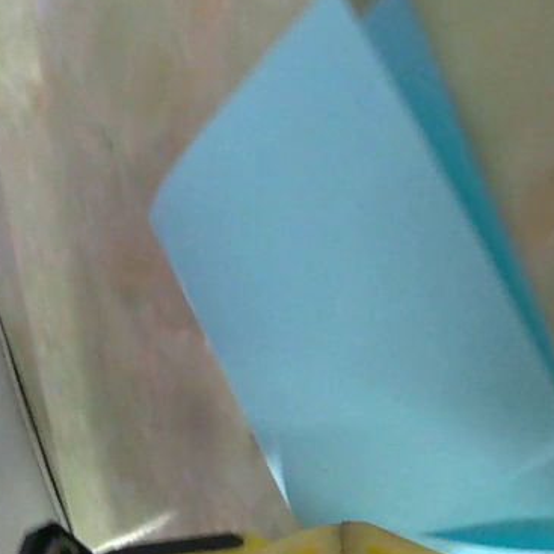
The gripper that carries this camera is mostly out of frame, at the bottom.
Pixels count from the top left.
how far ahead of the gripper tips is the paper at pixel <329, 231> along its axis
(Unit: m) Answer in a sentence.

The along-axis distance from the fingertips to the paper at pixel <329, 231> works out to 0.055 meters.

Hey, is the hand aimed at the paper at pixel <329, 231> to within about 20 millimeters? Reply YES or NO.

NO.

